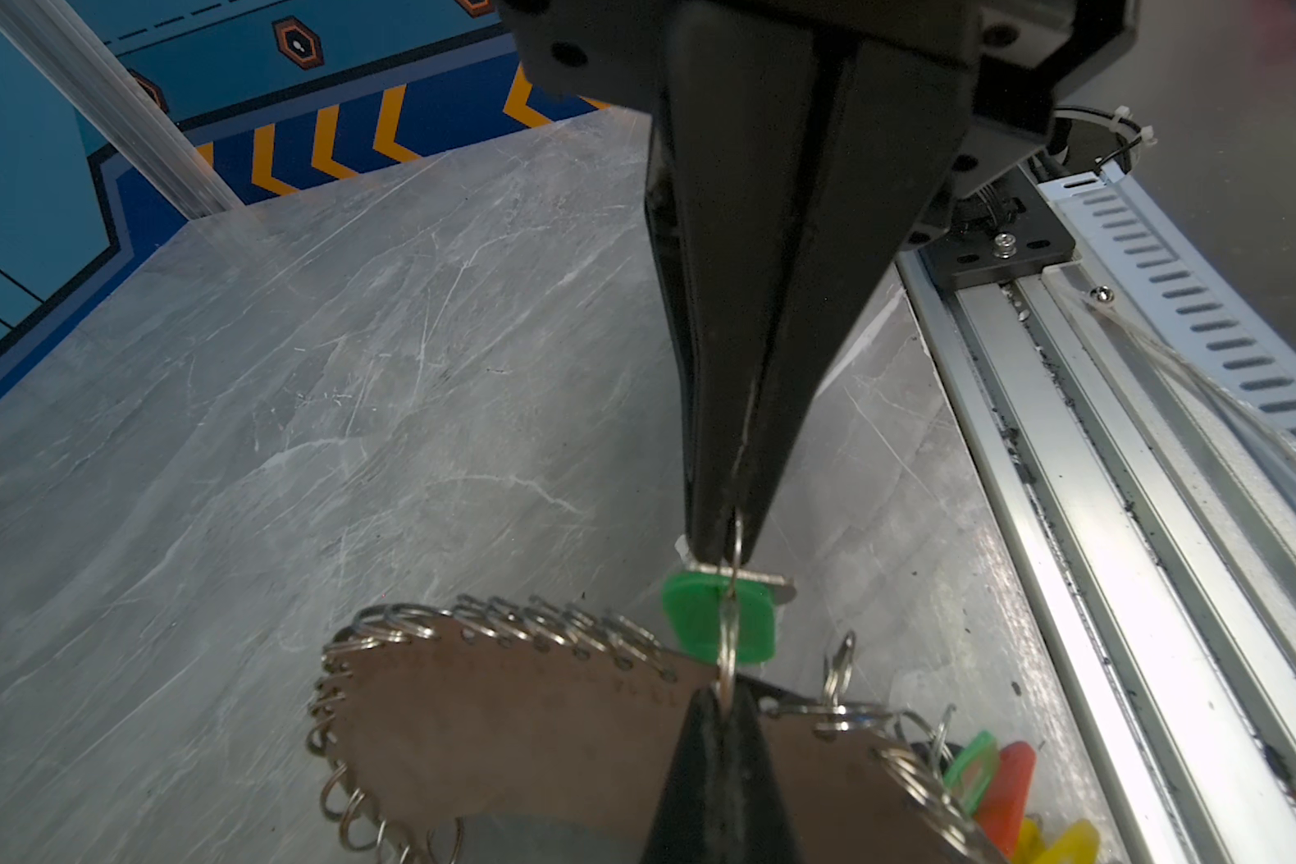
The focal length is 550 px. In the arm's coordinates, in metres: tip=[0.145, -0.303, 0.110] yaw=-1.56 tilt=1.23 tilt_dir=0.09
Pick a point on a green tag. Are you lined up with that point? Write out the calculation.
Green tag: pixel (695, 592)
Spot straight below the gripper: (793, 821)
Gap right in the picture ≈ -0.001 m
Gap up in the picture ≈ 0.017 m
Picture right, in the arm's axes = (cos(yaw), sin(yaw)) = (cos(-1.56), sin(-1.56)) = (0.011, -1.000)
Picture up, in the arm's axes = (-sin(yaw), cos(yaw)) = (1.000, 0.011)
Move = gap right × picture right + gap up × picture up = -0.001 × (0.011, -1.000) + 0.017 × (1.000, 0.011) = (0.017, 0.001) m
Goal = tip + move = (0.145, -0.303) + (0.017, 0.001) = (0.162, -0.302) m
Length of the move = √(0.017² + 0.001²) = 0.017 m
Lined up (within 0.02 m)? 0.017 < 0.02, so yes
